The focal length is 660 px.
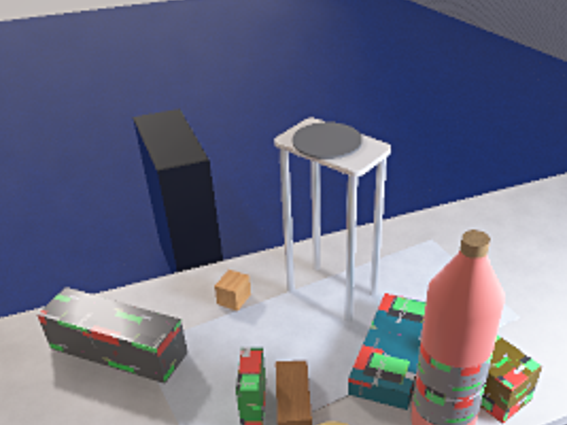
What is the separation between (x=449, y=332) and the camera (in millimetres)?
719

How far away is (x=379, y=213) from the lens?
983mm

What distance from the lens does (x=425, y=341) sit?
2.501 feet

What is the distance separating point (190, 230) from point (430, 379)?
5.262 ft

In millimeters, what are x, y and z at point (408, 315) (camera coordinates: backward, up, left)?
(-985, -156, -191)

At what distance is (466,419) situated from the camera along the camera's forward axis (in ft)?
2.64

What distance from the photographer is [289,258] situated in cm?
105.4

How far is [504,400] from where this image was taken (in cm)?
83.3

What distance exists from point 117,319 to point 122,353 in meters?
0.05

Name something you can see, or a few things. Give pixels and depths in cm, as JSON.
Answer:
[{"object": "bottle", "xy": [457, 343], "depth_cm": 72.3}, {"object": "box", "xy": [389, 353], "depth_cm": 92.2}, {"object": "block", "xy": [294, 398], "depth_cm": 87.0}]

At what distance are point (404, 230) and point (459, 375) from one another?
50.4cm

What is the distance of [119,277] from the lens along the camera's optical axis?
2.61 meters

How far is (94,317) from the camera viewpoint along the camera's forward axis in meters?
0.96

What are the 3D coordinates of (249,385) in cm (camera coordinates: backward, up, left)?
(-83.1, -22.0, 4.3)
